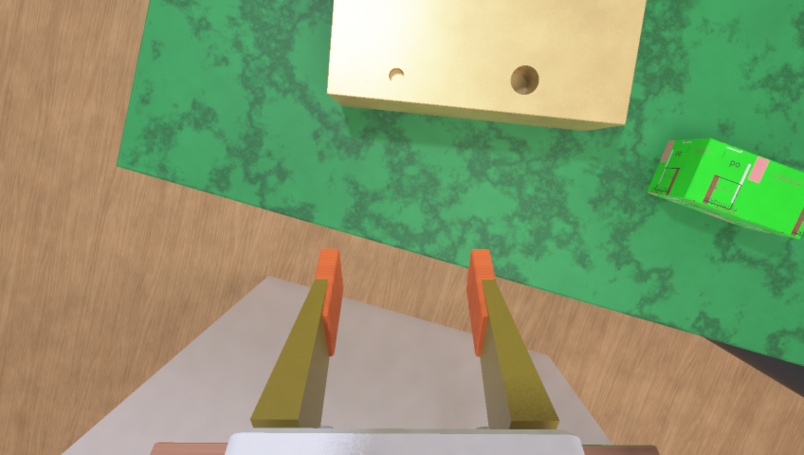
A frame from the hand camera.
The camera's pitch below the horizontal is 82°.
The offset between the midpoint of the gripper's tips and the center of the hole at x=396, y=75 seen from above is 92 millimetres.
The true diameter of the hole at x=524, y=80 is 18 millimetres.
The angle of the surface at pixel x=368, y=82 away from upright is 90°.
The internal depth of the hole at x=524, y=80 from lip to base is 30 millimetres.
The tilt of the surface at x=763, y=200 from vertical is 90°.
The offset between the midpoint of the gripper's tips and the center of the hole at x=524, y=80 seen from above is 118 millimetres.
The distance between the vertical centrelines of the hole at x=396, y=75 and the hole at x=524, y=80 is 83 millimetres.
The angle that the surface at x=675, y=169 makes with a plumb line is 0°.
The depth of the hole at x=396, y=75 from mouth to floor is 8 millimetres.
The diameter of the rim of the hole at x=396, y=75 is 10 millimetres.
